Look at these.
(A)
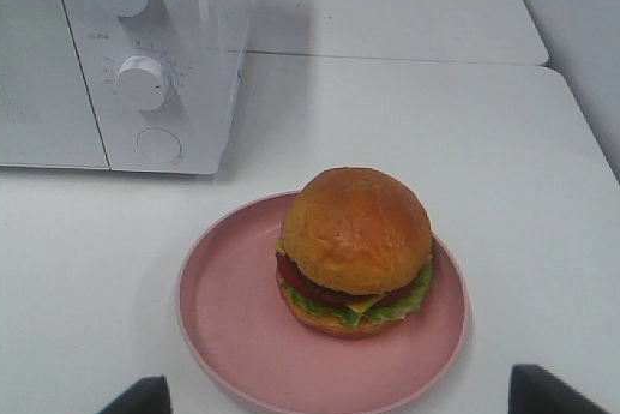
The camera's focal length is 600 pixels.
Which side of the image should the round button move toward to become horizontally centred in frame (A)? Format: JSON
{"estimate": "right"}
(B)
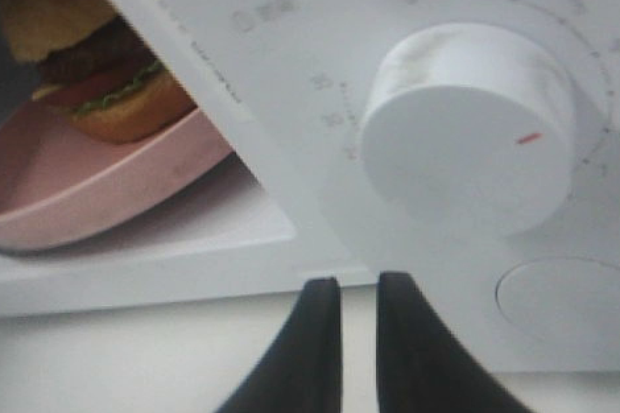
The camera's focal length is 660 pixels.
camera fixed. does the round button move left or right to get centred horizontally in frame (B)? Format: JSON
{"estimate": "left"}
